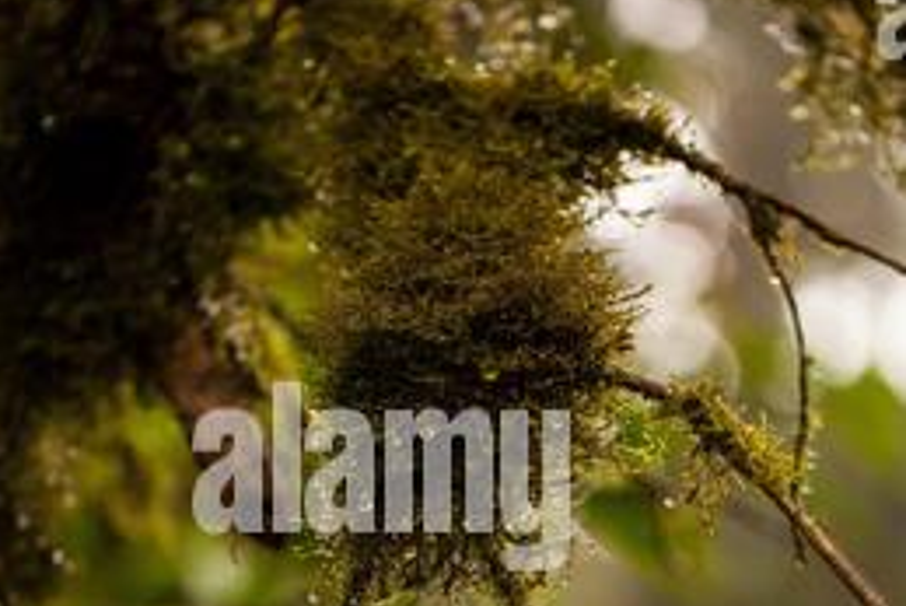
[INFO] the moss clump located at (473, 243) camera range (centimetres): 77.1
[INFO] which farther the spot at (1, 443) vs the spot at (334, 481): spot at (1, 443)
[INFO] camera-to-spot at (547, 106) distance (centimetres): 83.5
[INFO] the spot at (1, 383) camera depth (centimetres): 94.3
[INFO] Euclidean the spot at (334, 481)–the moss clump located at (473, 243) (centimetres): 7.4
